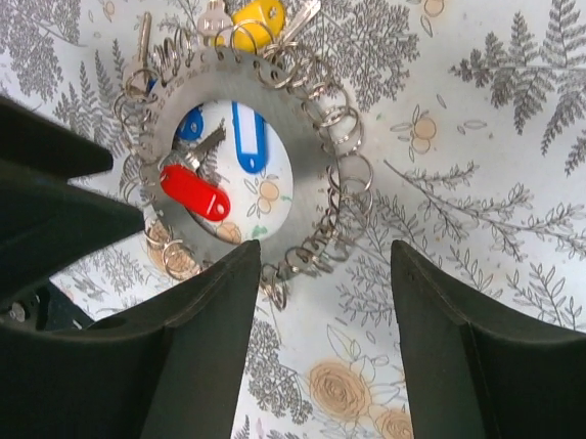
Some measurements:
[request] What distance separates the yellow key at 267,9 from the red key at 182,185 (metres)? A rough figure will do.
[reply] 0.12m
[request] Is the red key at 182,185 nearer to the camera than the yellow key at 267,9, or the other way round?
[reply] The yellow key
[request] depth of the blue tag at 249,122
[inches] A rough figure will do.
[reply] 9in
